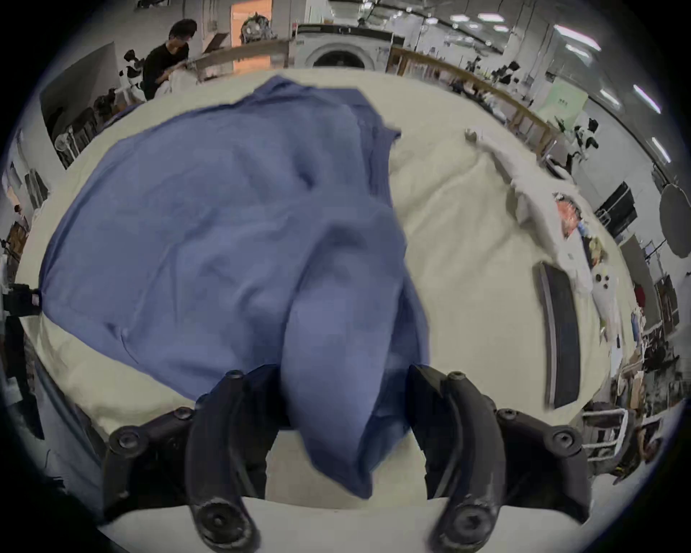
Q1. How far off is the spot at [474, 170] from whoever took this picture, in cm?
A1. 22.8 centimetres

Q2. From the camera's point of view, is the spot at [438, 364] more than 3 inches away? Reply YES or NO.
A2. YES

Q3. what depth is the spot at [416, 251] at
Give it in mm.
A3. 157 millimetres

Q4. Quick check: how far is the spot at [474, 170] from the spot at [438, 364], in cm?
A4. 26.4 centimetres

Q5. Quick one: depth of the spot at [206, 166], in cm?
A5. 18.9 centimetres

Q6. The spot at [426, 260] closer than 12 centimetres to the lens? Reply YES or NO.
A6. NO

